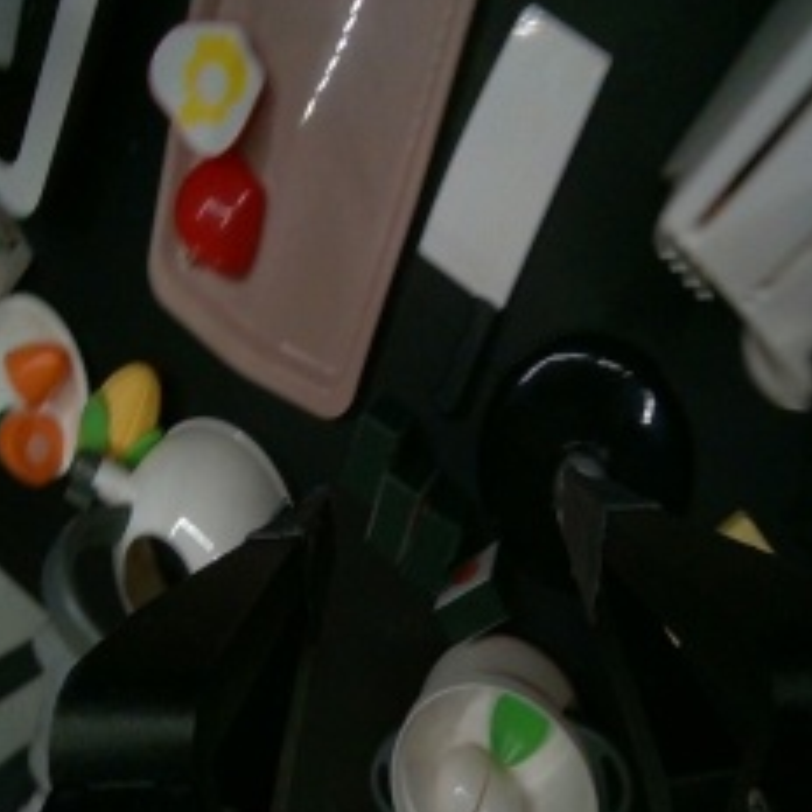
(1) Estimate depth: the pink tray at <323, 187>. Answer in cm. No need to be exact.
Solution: Maybe 32cm.
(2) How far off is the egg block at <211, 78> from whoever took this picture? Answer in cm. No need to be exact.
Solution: Around 30cm.
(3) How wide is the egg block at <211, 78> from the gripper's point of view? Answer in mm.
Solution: It measures about 55mm.
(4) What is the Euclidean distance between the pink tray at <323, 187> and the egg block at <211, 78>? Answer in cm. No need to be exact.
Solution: 7cm
